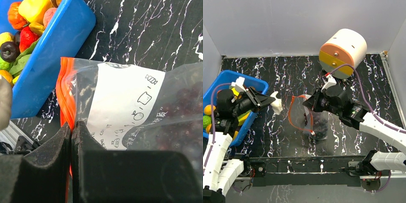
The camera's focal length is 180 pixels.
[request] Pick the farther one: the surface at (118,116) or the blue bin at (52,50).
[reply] the blue bin at (52,50)
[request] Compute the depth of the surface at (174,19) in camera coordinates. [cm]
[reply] about 33.8cm
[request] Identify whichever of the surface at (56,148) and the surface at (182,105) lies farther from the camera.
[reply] the surface at (182,105)
